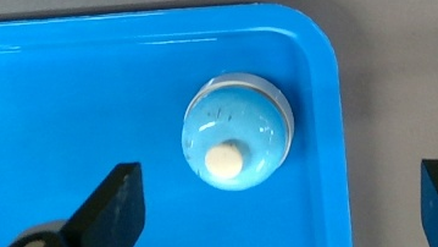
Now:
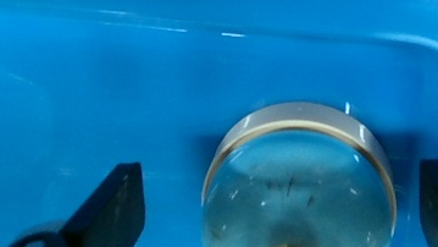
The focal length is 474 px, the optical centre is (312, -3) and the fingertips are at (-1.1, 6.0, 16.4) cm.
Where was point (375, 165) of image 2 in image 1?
[268, 96]
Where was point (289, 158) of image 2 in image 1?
[219, 100]
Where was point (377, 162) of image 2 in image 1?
[269, 94]
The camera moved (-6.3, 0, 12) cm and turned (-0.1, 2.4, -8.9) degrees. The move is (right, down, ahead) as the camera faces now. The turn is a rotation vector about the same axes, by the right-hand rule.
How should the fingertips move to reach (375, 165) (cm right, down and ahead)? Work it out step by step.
Match in image 1: (268, 96)
Lens distortion: small
Without the rotation = (268, 96) rotated by (0.1, -2.4, 8.9) degrees = (233, 86)
Shift in x = 233 - 375 = -142 px
Pixels from centre = 233 - 312 = -79 px
Depth = (focal length * move right - pixels from centre * move ahead) / shift = (474 * (-6.3) - (-79) * 12) / (-142) = (-2986.2 - (-948)) / (-142) = -2038.2 / (-142) = 14.4 cm
Right of the camera = (x - centre x) * depth / focal length = (375 - 312) * 14.4 / 474 = 1.9 cm
Down from the camera = (y - centre y) * depth / focal length = (165 - (-3)) * 14.4 / 474 = 5.1 cm
Offset = (right, down, depth) - fingertips = (1.9, 5.1, 14.4) - (-1.1, 6.0, 16.4) = (3.0, -0.9, -2.0) cm
Between the fingers? maybe
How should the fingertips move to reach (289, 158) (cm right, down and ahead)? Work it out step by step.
Match in image 1: (219, 100)
Lens distortion: small
Without the rotation = (219, 100) rotated by (0.1, -2.4, 8.9) degrees = (183, 83)
Shift in x = 183 - 289 = -106 px
Pixels from centre = 183 - 312 = -129 px
Depth = (focal length * move right - pixels from centre * move ahead) / shift = (474 * (-6.3) - (-129) * 12) / (-106) = (-2986.2 - (-1548)) / (-106) = -1438.2 / (-106) = 13.6 cm
Right of the camera = (x - centre x) * depth / focal length = (289 - 312) * 13.6 / 474 = -0.7 cm
Down from the camera = (y - centre y) * depth / focal length = (158 - (-3)) * 13.6 / 474 = 4.6 cm
Offset = (right, down, depth) - fingertips = (-0.7, 4.6, 13.6) - (-1.1, 6.0, 16.4) = (0.4, -1.4, -2.8) cm
Between the fingers? maybe
